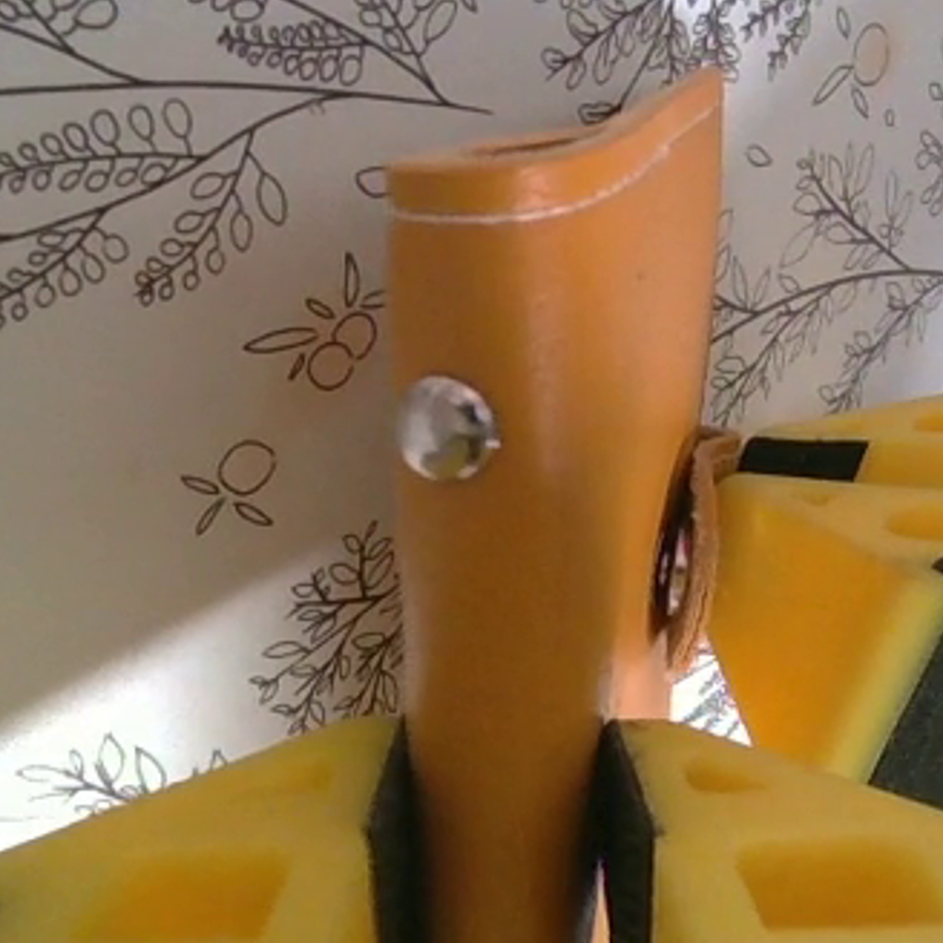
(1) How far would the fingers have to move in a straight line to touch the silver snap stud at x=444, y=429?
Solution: ~1.4 inches
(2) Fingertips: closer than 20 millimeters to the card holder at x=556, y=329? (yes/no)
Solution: No
